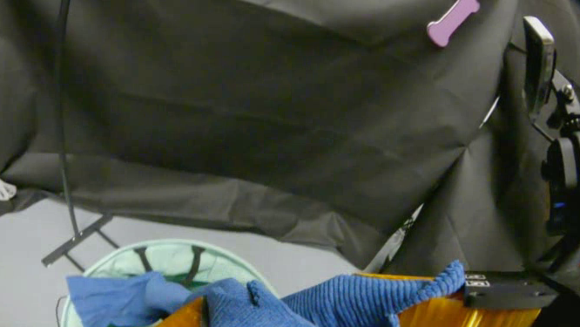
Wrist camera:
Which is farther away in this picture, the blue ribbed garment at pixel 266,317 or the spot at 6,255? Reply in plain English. The spot at 6,255, by depth.
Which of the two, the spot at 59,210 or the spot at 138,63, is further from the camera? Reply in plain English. The spot at 59,210.
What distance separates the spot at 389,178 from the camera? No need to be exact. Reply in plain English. About 91 cm.
